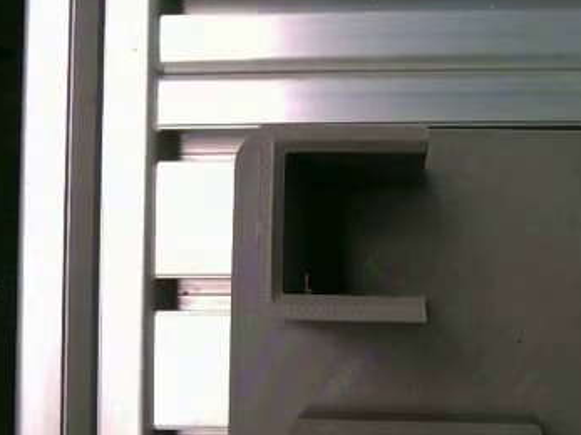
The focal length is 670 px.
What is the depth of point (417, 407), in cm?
16.6
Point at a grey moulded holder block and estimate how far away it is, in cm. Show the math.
Location: (315, 166)
Opposite edges: (344, 126), (344, 322)
Size in pixels = 322 - 126 = 196 px
Real size ≈ 3.9 cm
Distance from the camera = focal length * real size / size in pixels = 670 * 3.9 / 196 = 13.3 cm
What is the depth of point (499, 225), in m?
0.167
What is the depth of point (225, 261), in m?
0.177
